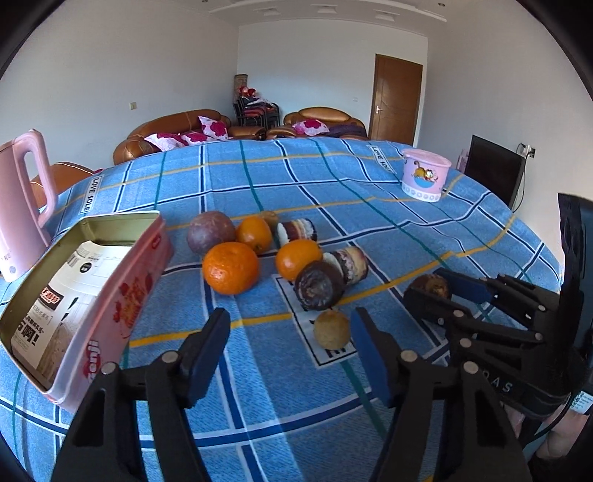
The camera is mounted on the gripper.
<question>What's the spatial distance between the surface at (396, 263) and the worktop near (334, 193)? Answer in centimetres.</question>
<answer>Just about 17.0 centimetres.</answer>
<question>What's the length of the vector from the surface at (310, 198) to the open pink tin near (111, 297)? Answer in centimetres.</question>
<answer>About 28.1 centimetres.</answer>
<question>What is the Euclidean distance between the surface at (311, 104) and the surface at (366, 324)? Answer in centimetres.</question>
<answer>Close to 434.6 centimetres.</answer>
